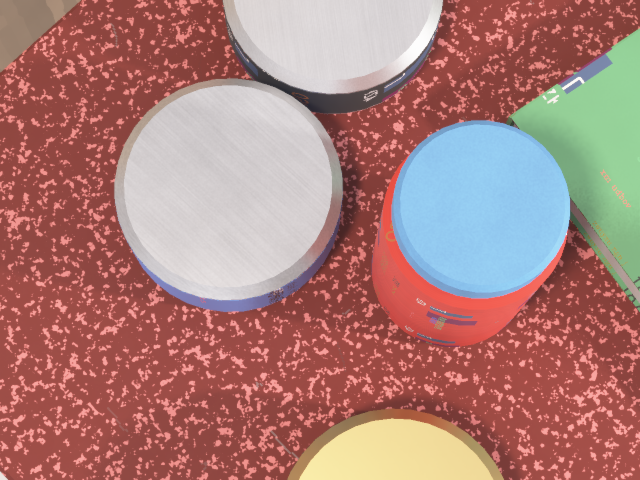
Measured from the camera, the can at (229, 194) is 22.0 inches away.
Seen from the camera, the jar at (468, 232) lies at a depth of 18.8 inches.
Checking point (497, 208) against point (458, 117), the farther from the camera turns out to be point (458, 117).
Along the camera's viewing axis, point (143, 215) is 21.9 inches out.
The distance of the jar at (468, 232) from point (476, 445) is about 4.0 inches.
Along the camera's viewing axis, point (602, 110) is 23.0 inches out.
